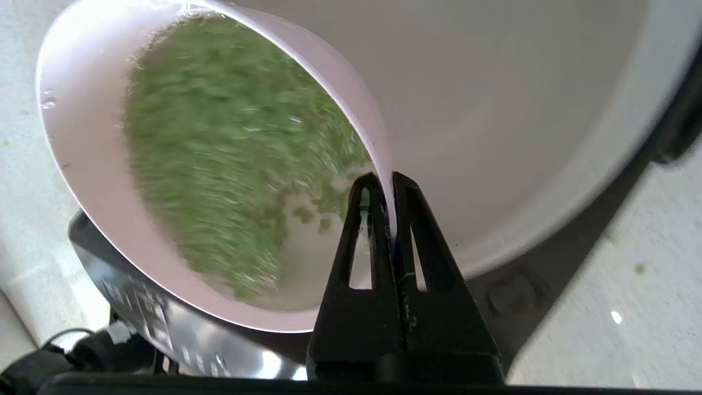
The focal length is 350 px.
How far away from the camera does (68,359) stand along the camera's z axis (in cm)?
43.0

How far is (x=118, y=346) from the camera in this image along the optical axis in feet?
1.509

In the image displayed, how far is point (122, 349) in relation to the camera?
1.511 feet

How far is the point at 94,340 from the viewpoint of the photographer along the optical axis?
0.452 m
